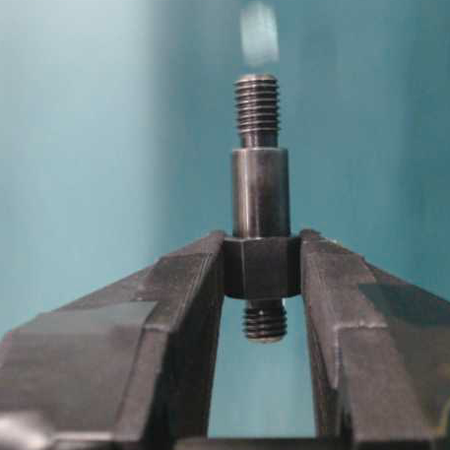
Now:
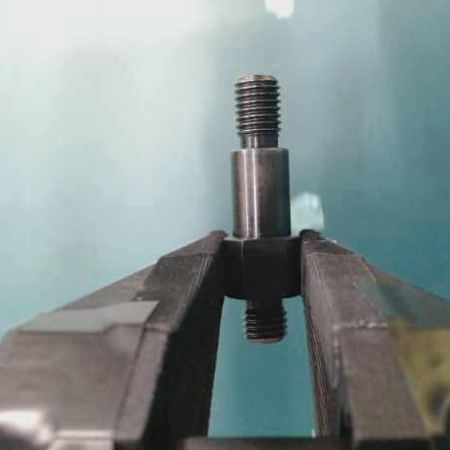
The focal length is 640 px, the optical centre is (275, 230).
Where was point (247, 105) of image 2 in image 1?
moved
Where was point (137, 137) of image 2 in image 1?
out of view
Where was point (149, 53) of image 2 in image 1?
out of view
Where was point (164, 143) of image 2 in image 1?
out of view
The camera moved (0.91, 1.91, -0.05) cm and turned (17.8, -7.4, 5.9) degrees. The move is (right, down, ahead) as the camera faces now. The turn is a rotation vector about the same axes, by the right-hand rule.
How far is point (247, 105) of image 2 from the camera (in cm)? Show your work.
In image 1: it moved, so can't triangulate
Depth by eye: about 15.5 cm
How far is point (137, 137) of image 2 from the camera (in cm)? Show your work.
In image 1: out of view, so can't triangulate
Depth by eye: about 22.2 cm
